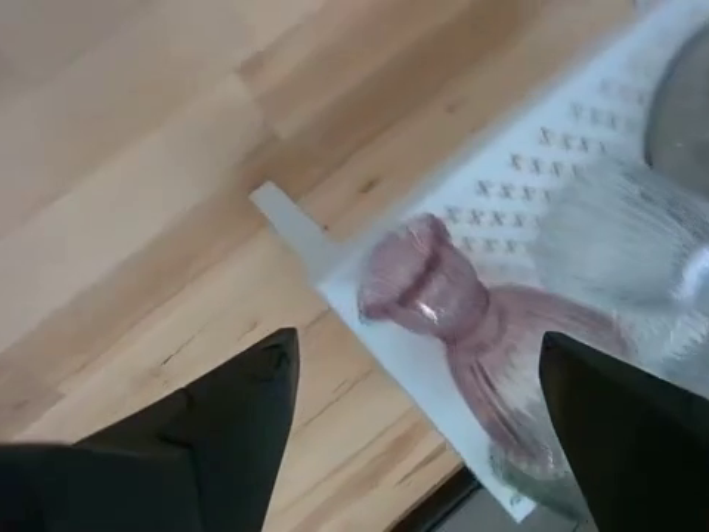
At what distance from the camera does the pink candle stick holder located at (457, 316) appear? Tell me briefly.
Somewhere near 16.6cm.
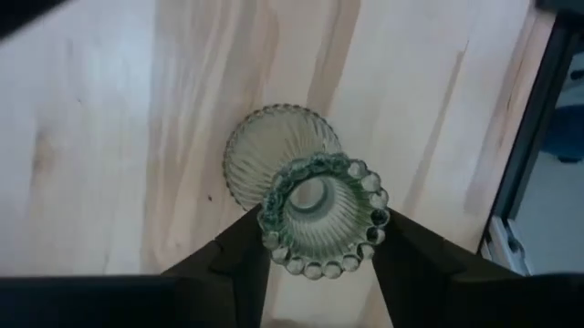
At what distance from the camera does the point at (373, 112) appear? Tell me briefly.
Somewhere near 17.6cm.
